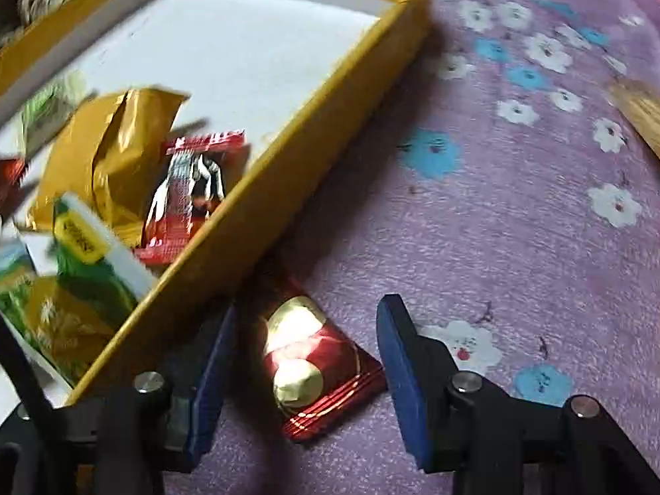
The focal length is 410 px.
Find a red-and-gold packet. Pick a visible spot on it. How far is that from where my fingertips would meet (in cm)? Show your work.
Where the fingertips would meet: pixel (310, 311), depth ≈ 12.9 cm
Red-and-gold packet: pixel (320, 374), depth ≈ 11.1 cm
Ahead = object depth − fingertip depth = 11.1 − 12.9 = -1.8 cm
Right of the fingertips ≈ 0.3 cm
Down from the fingertips ≈ 1.5 cm
Straight-line distance = √(ahead² + right² + down²) = √((-1.8)² + 0.3² + 1.5²) = 2.4 cm
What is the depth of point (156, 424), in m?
0.067
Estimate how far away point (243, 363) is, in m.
0.126
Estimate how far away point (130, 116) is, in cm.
15.8
